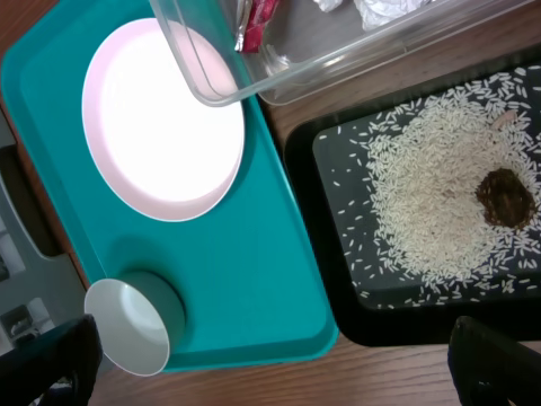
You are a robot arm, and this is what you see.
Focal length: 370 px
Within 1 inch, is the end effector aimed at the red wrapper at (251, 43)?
no

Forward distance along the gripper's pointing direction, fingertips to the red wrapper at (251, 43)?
0.213 meters

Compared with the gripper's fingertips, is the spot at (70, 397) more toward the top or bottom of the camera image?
bottom

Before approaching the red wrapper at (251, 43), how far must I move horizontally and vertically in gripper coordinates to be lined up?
0.017 meters left, 0.066 meters up

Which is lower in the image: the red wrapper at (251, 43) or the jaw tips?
the jaw tips

